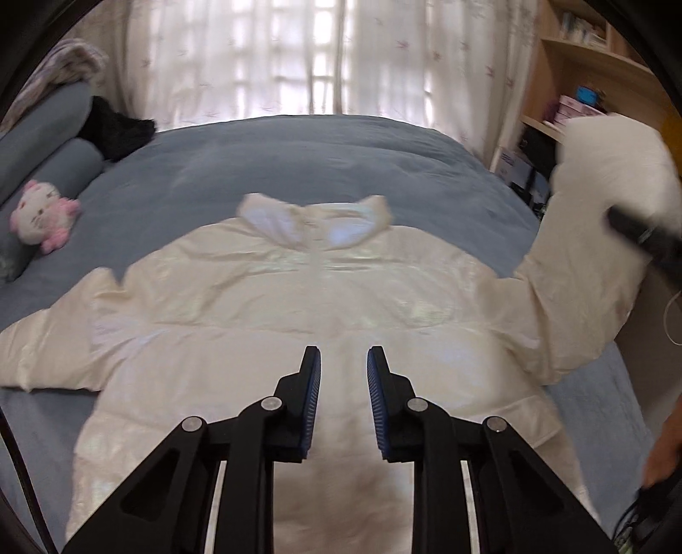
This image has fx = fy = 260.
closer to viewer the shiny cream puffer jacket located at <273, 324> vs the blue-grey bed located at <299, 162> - The shiny cream puffer jacket.
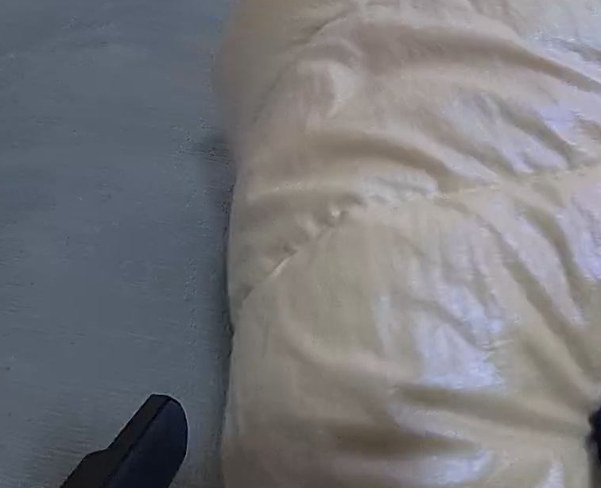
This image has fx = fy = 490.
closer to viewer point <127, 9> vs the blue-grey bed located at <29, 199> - The blue-grey bed located at <29, 199>.
